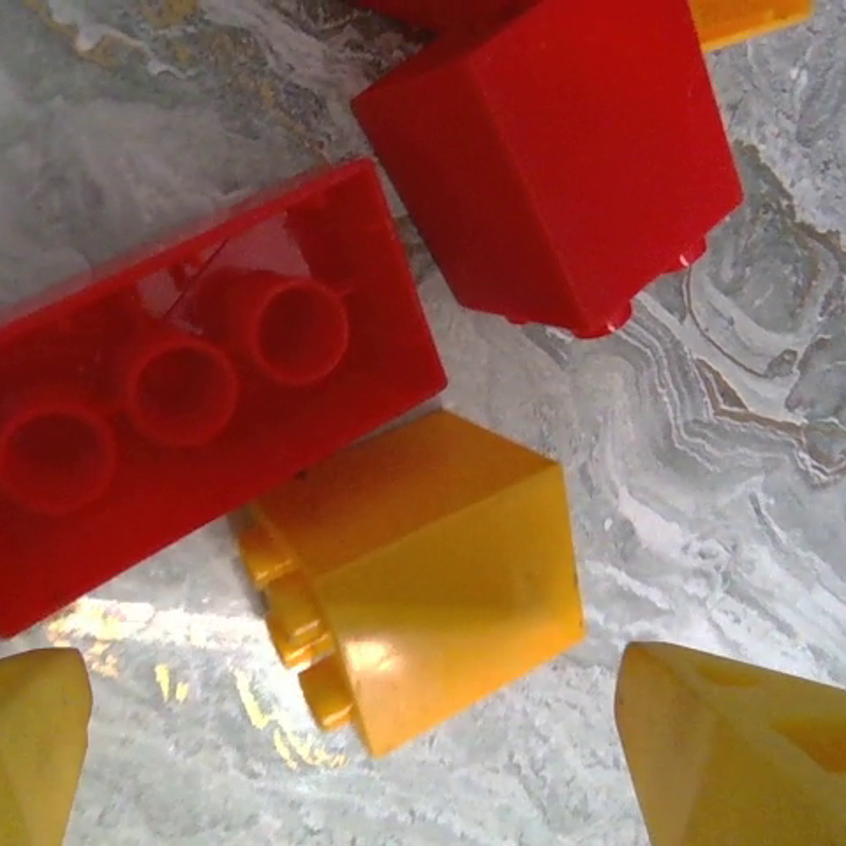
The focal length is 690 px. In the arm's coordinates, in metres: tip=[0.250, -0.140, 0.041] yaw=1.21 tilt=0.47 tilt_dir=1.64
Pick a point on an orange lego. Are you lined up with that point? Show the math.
Orange lego: pixel (429, 564)
Where the gripper would land: (349, 684)
Offset right in the image ~ 0.010 m
Offset up in the image ~ 0.017 m
Image right, in the arm's axes = (cos(yaw), sin(yaw)) = (cos(1.21), sin(1.21)) = (0.353, 0.936)
Image up, in the arm's axes = (-sin(yaw), cos(yaw)) = (-0.936, 0.353)
Move = offset right * image right + offset up * image up = 0.010 * (0.353, 0.936) + 0.017 * (-0.936, 0.353) = (-0.012, 0.015) m
Target = tip + move = (0.250, -0.140) + (-0.012, 0.015) = (0.238, -0.125) m
Length of the move = sqrt((-0.012)**2 + 0.015**2) = 0.019 m
Lined up (within 0.02 m)? 0.019 < 0.02, so yes
